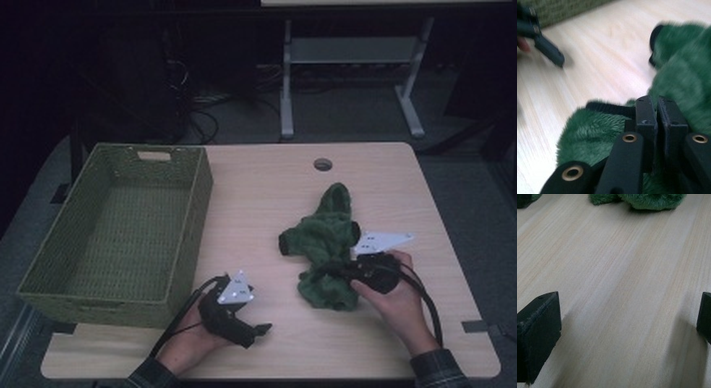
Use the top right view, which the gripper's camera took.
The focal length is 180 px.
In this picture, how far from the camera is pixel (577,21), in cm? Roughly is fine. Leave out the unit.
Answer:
30
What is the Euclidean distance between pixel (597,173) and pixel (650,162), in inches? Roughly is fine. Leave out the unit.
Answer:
1
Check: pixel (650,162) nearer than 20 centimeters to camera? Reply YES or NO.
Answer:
YES.
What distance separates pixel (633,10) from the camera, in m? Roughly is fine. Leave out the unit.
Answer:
0.29
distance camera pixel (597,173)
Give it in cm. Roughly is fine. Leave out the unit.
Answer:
6
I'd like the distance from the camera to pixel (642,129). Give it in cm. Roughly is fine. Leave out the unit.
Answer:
8
